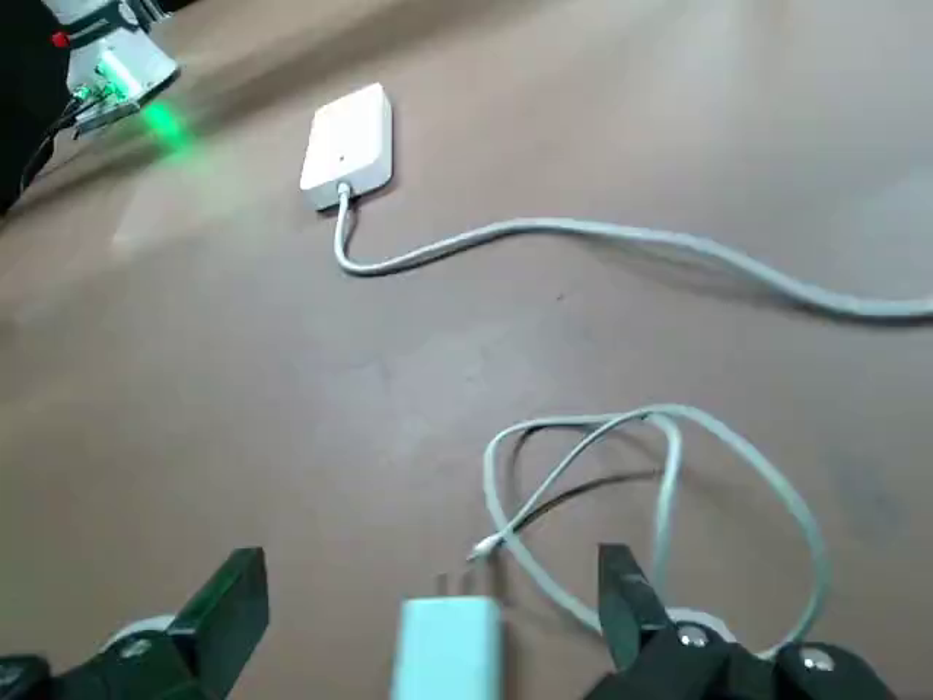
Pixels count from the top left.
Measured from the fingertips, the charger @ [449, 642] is 4.3 inches away.
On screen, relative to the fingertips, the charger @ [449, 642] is lower.
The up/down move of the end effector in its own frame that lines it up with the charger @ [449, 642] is 3.1 inches down.
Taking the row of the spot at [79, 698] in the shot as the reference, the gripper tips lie above it.
